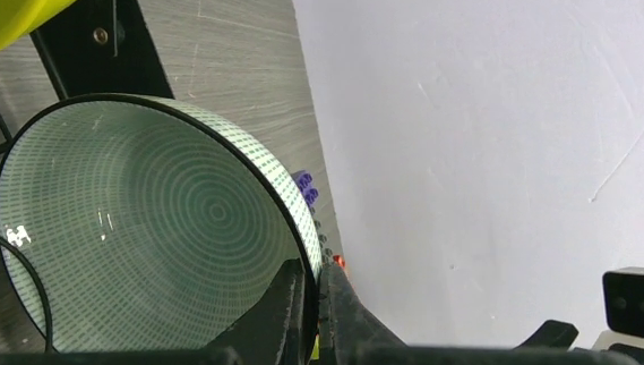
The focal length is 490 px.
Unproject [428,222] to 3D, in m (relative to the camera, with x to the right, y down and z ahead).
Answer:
(0.137, 0.053, 0.632)

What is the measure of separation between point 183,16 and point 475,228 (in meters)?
0.436

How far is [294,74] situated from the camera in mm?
557

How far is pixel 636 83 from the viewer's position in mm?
545

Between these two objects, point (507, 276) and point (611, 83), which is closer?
point (611, 83)

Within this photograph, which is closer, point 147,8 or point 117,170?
point 117,170

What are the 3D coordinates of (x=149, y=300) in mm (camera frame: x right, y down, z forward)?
(-63, 43, 175)

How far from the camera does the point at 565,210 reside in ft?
1.938

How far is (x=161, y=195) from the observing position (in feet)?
0.544

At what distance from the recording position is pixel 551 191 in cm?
59.0

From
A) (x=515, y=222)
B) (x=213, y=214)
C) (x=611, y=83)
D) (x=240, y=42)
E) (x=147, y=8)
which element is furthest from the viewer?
(x=515, y=222)

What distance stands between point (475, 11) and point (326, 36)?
175mm

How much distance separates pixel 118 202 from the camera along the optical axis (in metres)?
0.168

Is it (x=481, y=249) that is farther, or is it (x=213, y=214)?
(x=481, y=249)

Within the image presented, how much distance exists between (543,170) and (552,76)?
0.356 ft

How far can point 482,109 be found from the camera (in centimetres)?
58.9

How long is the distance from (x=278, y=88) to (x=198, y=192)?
1.161 ft

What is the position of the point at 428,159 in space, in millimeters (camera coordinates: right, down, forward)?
(133, -28, 615)

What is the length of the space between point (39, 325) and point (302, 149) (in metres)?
0.398

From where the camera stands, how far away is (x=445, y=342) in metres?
0.662

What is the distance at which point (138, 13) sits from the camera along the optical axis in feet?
0.598

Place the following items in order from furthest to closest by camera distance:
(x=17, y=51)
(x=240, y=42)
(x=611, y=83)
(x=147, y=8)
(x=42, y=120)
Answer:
(x=611, y=83) > (x=240, y=42) > (x=147, y=8) > (x=17, y=51) > (x=42, y=120)

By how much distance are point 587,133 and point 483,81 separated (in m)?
0.133
